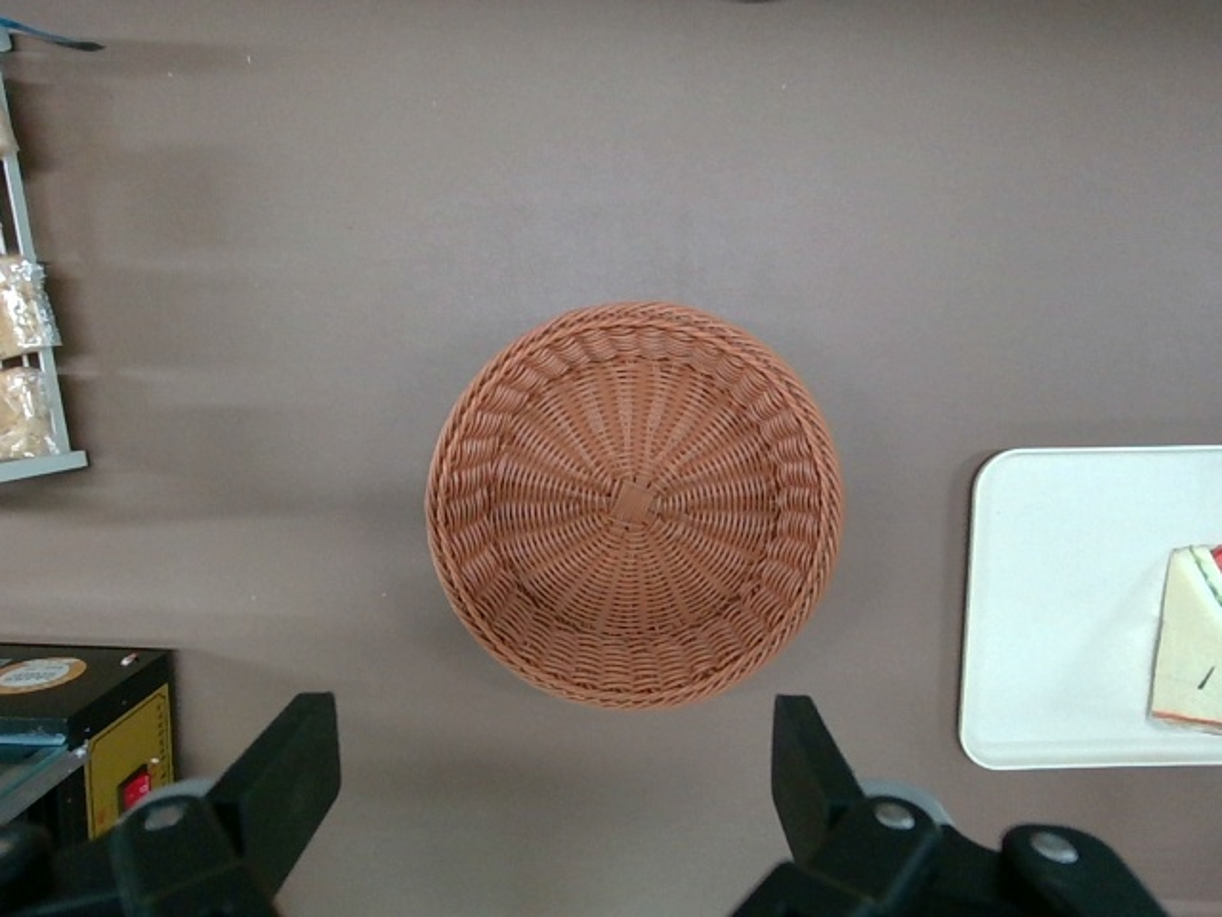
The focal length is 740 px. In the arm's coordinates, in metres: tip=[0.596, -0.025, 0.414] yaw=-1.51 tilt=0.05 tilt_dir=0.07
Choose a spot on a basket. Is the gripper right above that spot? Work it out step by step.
Basket: pixel (634, 505)
Where the gripper would land: (597, 477)
Error right in the image ≈ 0.028 m
Error up in the image ≈ -0.022 m
Image right, in the arm's axes = (cos(yaw), sin(yaw)) = (cos(-1.51), sin(-1.51)) = (0.061, -0.998)
Image up, in the arm's axes = (-sin(yaw), cos(yaw)) = (0.998, 0.061)
Move = error right × image right + error up × image up = 0.028 × (0.061, -0.998) + (-0.022) × (0.998, 0.061) = (-0.020, -0.029) m
New position = tip + move = (0.596, -0.025) + (-0.020, -0.029) = (0.576, -0.054) m
Distance to move = √((-0.020)² + (-0.029)²) = 0.035 m
Lined up (within 0.02 m)? 0.035 ≥ 0.02, so no
